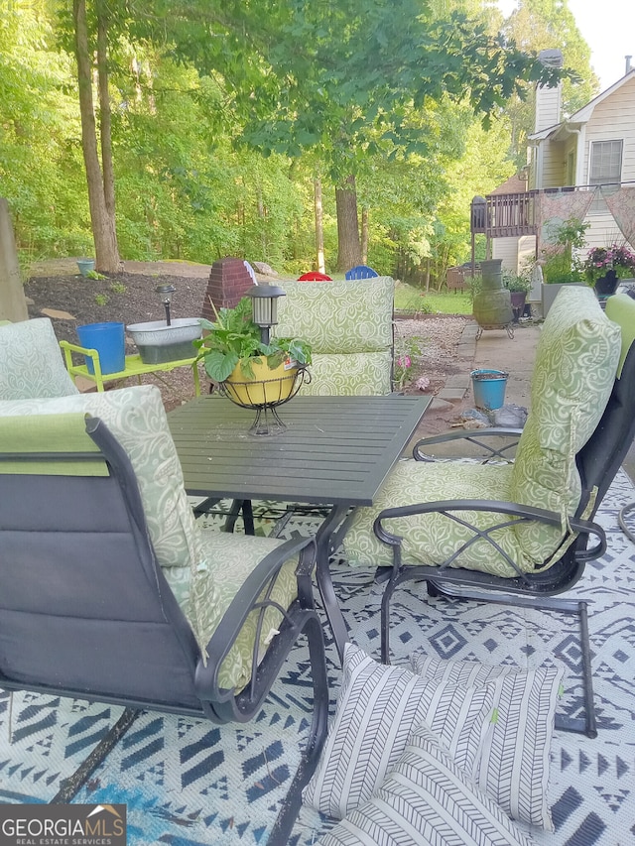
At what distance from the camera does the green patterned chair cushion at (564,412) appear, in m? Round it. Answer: 2.2 m
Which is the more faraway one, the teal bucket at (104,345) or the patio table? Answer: The teal bucket
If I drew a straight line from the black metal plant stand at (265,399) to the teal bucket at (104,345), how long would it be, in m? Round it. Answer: 2.2 m
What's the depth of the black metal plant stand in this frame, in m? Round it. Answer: 2.7 m
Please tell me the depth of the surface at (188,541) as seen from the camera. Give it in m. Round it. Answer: 1.7 m
